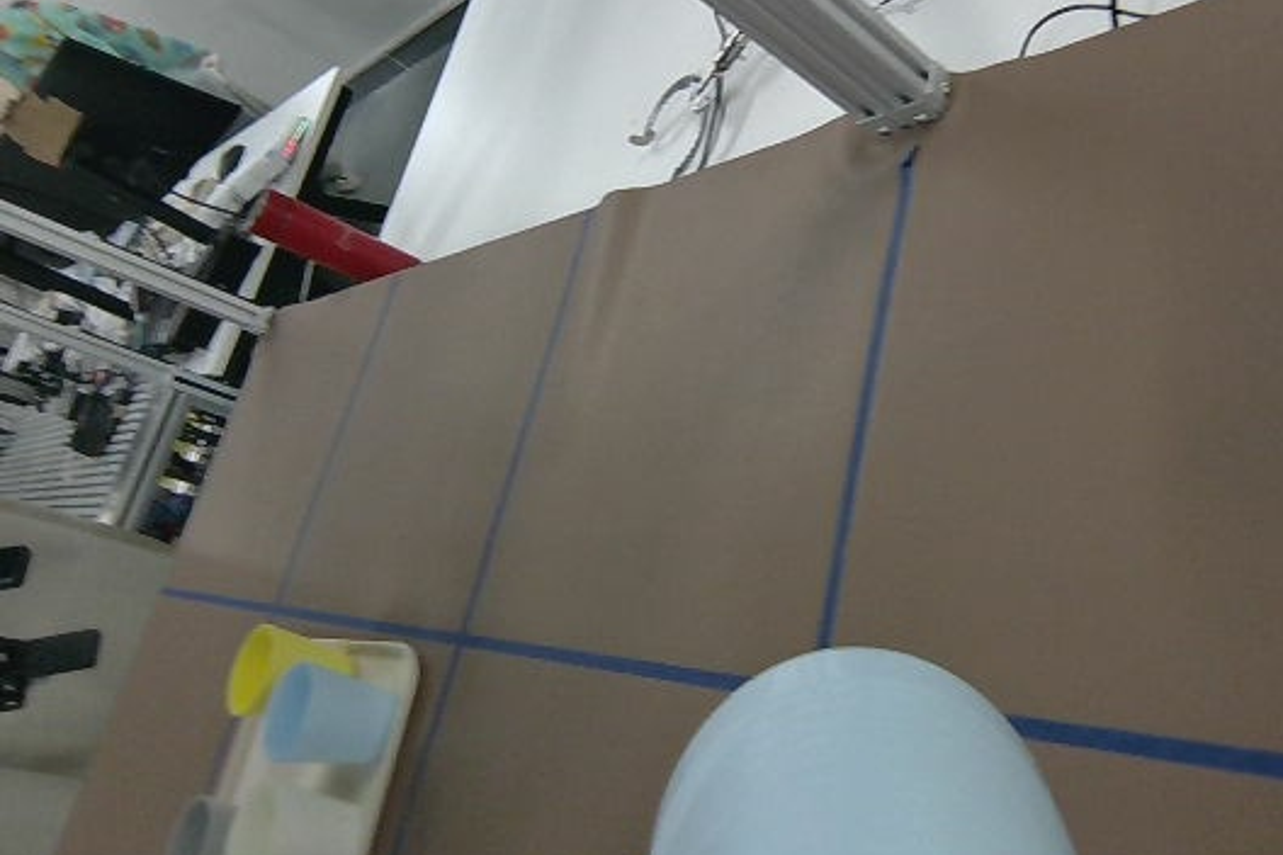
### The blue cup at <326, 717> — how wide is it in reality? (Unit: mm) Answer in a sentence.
The estimated width of the blue cup at <326, 717> is 68 mm.

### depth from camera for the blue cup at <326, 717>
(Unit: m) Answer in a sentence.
The camera sees the blue cup at <326, 717> at a depth of 0.873 m.

